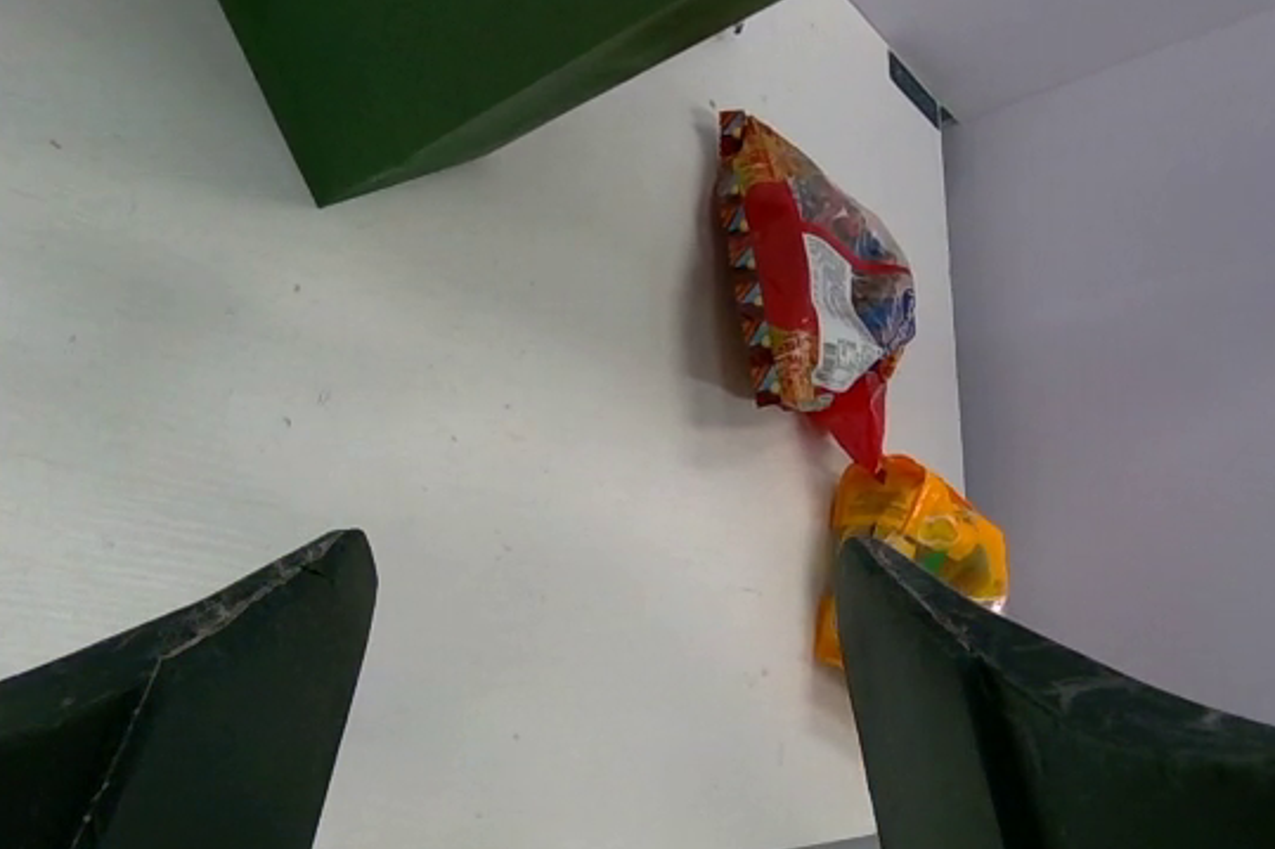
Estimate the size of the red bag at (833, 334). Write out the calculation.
Real span ≈ 21.6 cm
Opposite edges: (794, 148), (861, 465)
Span in pixels = √((861 - 794)² + (465 - 148)²) = 324 px
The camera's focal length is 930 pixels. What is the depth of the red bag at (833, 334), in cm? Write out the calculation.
Depth = focal length · real span / span in pixels = 930 · 21.6 / 324 = 62.0 cm
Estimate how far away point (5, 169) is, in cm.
30.3
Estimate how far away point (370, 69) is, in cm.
34.1
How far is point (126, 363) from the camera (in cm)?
32.3
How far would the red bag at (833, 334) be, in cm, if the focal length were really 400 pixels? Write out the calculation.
Depth = focal length · real span / span in pixels = 400 · 21.6 / 324 = 26.7 cm
